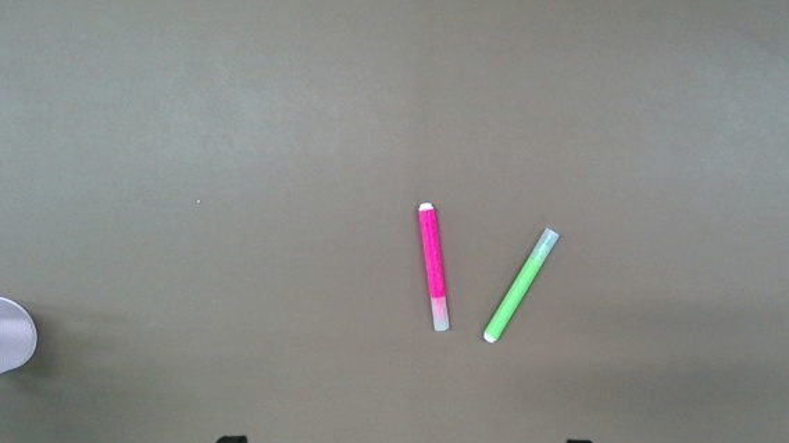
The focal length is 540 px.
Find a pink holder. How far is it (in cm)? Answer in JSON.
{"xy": [13, 335], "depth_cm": 55.6}
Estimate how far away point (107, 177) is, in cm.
55.7
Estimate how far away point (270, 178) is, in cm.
55.3
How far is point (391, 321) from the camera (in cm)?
57.0
